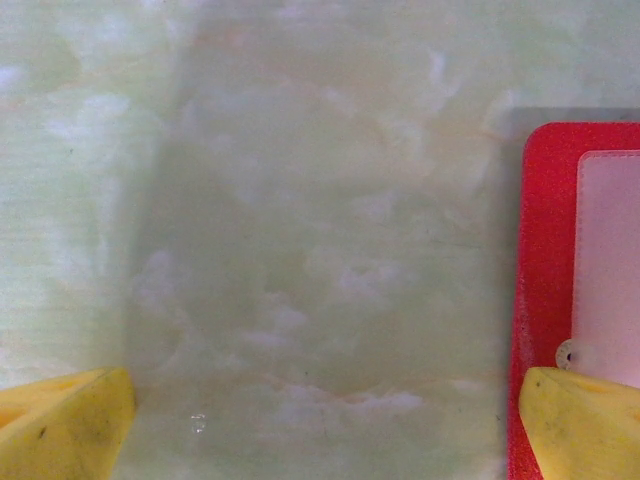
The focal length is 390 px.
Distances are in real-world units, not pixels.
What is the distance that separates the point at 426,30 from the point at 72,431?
115 millimetres

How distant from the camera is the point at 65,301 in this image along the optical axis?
0.09 metres

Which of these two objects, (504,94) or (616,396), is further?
(504,94)

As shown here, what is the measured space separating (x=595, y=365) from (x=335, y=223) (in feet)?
0.25

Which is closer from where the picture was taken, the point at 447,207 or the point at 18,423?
the point at 18,423

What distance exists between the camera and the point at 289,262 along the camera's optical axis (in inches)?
3.72

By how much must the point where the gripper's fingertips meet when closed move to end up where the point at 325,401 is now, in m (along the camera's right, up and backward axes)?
(0.000, -0.010, -0.001)

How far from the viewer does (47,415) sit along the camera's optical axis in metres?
0.07

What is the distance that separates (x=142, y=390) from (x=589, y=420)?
0.314 feet

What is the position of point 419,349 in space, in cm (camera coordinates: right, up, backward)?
(2.5, -2.7, -9.7)

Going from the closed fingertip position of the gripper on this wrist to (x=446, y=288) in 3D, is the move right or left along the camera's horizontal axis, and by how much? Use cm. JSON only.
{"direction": "right", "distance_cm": 3.0}

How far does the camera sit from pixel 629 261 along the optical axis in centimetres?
9.7

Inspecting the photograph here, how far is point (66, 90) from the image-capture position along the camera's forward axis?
0.09 metres

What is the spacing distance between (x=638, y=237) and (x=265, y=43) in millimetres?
103

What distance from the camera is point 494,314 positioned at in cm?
9.7

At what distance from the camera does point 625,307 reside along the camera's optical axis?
0.10 meters

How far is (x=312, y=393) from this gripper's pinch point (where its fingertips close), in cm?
0.9

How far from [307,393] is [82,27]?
0.332ft

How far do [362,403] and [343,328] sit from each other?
2.0cm

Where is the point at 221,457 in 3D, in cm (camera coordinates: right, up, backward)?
(-2.4, -5.4, -9.6)

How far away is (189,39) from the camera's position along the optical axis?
91 mm

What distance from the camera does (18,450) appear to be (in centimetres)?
6.3

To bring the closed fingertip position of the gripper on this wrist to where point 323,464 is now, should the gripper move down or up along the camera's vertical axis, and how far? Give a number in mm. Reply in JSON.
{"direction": "down", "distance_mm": 26}

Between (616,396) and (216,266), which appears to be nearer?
(616,396)

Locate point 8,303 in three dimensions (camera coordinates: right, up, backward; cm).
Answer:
(-7.4, -1.5, -9.3)
